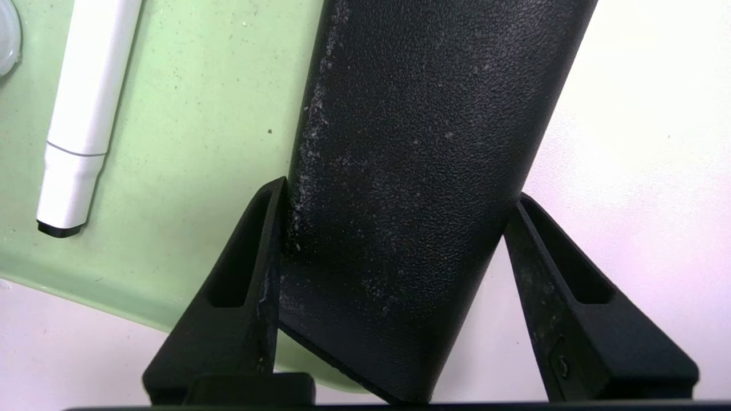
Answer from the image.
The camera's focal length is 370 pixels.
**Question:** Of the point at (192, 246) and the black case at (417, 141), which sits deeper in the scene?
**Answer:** point at (192, 246)

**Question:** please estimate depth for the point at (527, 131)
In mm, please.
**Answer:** 98

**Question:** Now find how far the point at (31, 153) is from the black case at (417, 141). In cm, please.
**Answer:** 16.1

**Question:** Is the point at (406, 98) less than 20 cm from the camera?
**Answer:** Yes

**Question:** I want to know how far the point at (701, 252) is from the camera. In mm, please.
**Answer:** 126

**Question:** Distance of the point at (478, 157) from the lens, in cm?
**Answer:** 9.9

